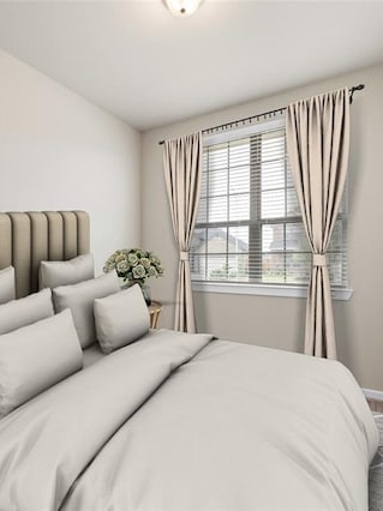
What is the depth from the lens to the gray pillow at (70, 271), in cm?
227.5
